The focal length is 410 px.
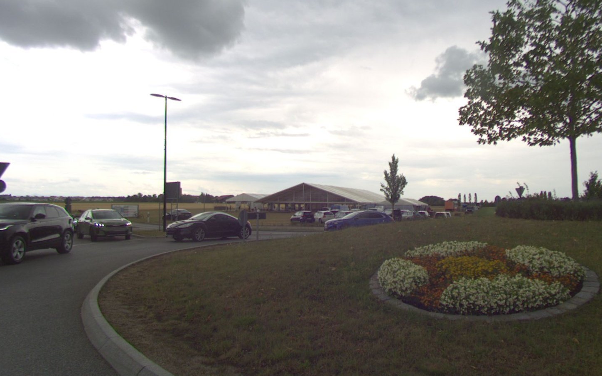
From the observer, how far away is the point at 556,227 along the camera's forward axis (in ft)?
27.5

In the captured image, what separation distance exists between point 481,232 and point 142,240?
1822cm

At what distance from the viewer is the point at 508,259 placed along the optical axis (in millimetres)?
5531

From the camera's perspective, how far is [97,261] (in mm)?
12280

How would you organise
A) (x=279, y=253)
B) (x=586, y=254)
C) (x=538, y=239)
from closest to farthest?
(x=586, y=254) < (x=538, y=239) < (x=279, y=253)

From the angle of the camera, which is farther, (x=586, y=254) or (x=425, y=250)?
(x=425, y=250)

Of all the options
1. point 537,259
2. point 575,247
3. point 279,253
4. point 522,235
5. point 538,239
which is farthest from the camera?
point 279,253

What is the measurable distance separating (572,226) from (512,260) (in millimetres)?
4055

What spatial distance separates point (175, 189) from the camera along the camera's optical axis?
25.6m

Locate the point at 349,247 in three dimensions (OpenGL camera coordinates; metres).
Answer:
(0.96, -1.14, -8.13)

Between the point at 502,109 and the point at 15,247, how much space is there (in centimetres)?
1371

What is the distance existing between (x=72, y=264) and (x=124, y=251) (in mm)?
3915

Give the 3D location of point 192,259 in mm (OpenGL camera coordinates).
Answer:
(-3046, -1936, -11768)

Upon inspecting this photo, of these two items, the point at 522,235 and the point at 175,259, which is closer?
the point at 522,235

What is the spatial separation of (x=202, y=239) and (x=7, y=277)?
32.2 ft

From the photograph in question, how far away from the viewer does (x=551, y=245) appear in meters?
6.34

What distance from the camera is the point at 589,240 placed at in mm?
6801

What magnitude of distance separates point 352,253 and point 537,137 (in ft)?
27.8

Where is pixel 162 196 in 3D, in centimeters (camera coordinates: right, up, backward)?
(-865, -51, -2629)

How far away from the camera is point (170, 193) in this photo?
2612 cm

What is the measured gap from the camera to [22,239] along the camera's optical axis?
11.7 meters

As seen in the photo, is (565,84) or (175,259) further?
(175,259)

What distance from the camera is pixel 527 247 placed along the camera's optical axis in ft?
19.4
